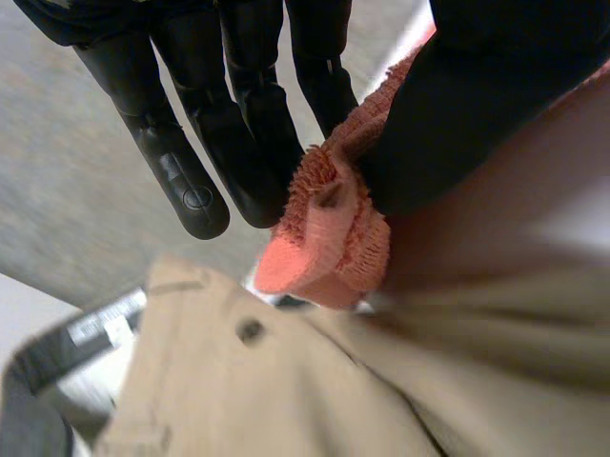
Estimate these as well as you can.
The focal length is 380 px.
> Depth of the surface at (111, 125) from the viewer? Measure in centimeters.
55.7 centimeters or so.
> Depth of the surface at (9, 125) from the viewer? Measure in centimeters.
The depth is 52.8 centimeters.
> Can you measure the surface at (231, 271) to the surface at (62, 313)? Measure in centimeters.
Looks like 26.1 centimeters.
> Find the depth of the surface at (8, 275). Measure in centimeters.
Roughly 57.0 centimeters.
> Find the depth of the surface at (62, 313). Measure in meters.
The depth is 0.564 meters.
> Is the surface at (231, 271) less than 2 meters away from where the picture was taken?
Yes.
